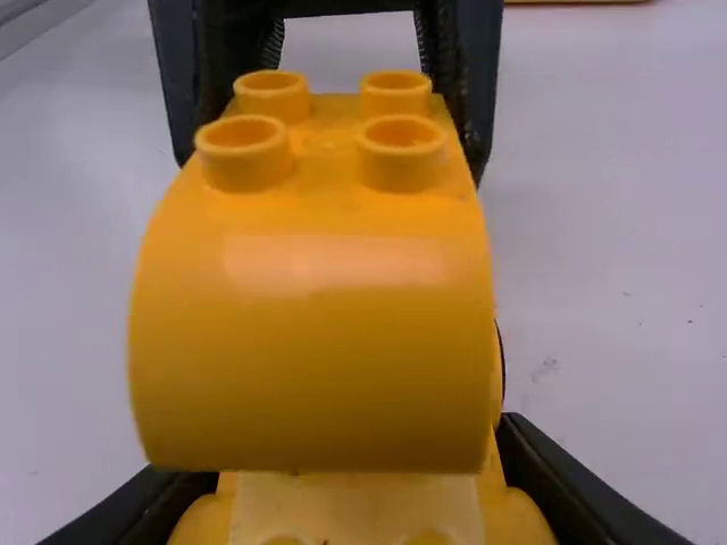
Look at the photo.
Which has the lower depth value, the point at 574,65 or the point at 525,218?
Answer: The point at 525,218.
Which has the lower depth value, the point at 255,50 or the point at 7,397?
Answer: The point at 255,50.
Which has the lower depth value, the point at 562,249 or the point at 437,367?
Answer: The point at 437,367.
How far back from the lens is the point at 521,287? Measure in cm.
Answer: 13.8cm.
